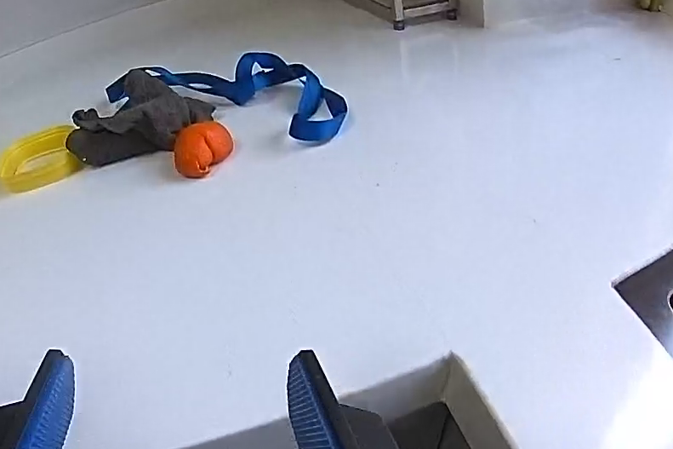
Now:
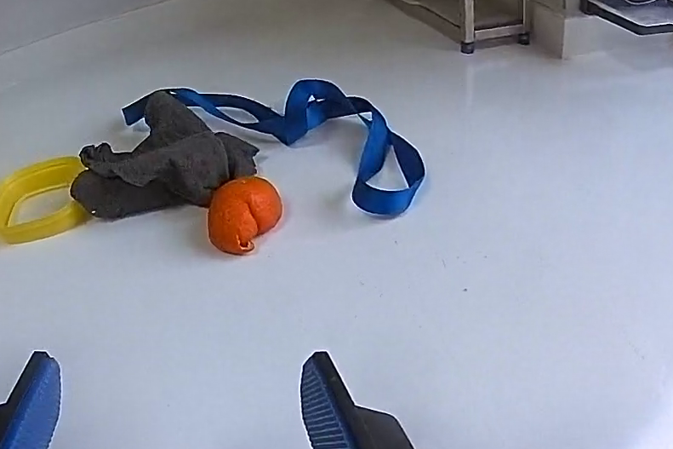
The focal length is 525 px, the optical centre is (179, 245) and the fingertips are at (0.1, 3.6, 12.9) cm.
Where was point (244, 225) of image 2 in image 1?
[201, 152]
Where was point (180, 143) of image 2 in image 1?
[152, 101]
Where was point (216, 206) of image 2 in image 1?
[180, 142]
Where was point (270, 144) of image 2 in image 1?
[225, 105]
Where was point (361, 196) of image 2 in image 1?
[295, 129]
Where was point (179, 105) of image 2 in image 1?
[152, 78]
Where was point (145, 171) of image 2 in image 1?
[124, 121]
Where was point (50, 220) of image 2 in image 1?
[49, 168]
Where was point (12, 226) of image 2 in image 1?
[18, 174]
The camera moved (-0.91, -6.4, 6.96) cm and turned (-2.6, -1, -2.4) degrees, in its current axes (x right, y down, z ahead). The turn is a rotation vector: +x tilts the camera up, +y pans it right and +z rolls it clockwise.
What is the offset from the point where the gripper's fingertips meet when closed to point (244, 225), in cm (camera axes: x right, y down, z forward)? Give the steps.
In image 1: (201, 152)
Lens distortion: small
With the camera's turn undone = (201, 152) rotated by (2.6, 1, 2.4) degrees = (215, 128)
Disparity in y = 128 − 225 = -97 px
Pixels from centre = 128 − 245 = -117 px
Depth = (focal length × move down − pixels from centre × move ahead) ÷ disparity = (525 × (-6.4) − (-117) × 6.96) ÷ (-97) = (-3360 − (-814.32)) ÷ (-97) = -2545.68 ÷ (-97) = 26.2 cm
Right of the camera = (x − centre x) × depth ÷ focal length = (244 − 179) × 26.2 ÷ 525 = 3.2 cm
Down from the camera = (y − centre y) × depth ÷ focal length = (225 − 245) × 26.2 ÷ 525 = -1.0 cm
Offset = (right, down, depth) − fingertips = (3.2, -1.0, 26.2) − (0.1, 3.6, 12.9) = (3.1, -4.6, 13.3) cm
Between the fingers? no
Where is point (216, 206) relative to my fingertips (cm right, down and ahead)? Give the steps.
In image 1: (180, 142)
Lens distortion: small
With the camera's turn undone = (180, 142) rotated by (2.6, 1, 2.4) degrees = (194, 117)
Disparity in y = 117 − 206 = -89 px
Pixels from centre = 117 − 245 = -128 px
Depth = (focal length × move down − pixels from centre × move ahead) ÷ disparity = (525 × (-6.4) − (-128) × 6.96) ÷ (-89) = (-3360 − (-890.88)) ÷ (-89) = -2469.12 ÷ (-89) = 27.7 cm
Right of the camera = (x − centre x) × depth ÷ focal length = (216 − 179) × 27.7 ÷ 525 = 2.0 cm
Down from the camera = (y − centre y) × depth ÷ focal length = (206 − 245) × 27.7 ÷ 525 = -2.1 cm
Offset = (right, down, depth) − fingertips = (2.0, -2.1, 27.7) − (0.1, 3.6, 12.9) = (1.9, -5.7, 14.8) cm
Between the fingers? no
